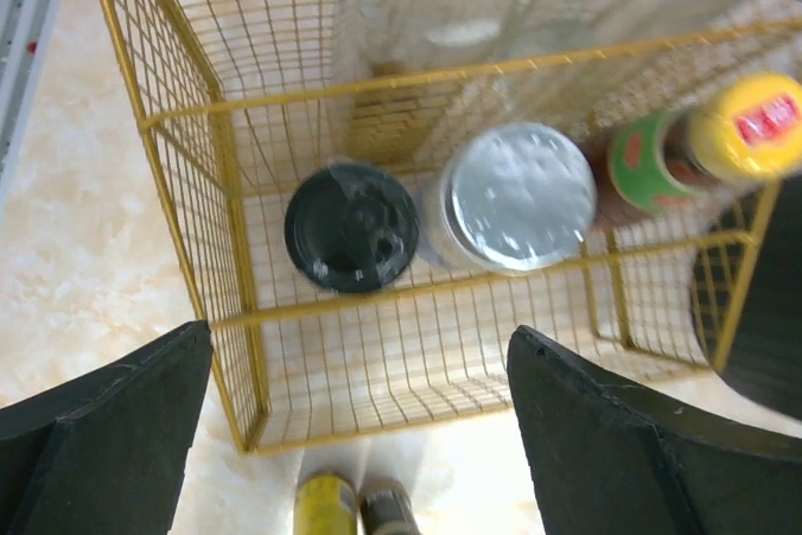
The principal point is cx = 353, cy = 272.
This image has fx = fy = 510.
Write the position of the black-lidded jar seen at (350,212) relative to the camera as x, y, z, in millimeters, using the axes x right, y forward, z up.
(-1, 227, 26)
Determine the vector, in millimeters, from the camera's origin to the yellow-capped bottle, with components along x right, y forward, z up.
(120, 158, 42)
